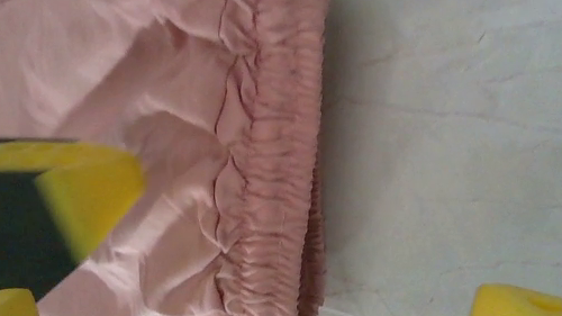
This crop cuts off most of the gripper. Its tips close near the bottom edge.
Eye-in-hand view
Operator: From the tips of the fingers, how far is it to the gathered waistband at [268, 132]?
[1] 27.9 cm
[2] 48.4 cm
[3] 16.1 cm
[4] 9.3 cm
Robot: [4] 9.3 cm
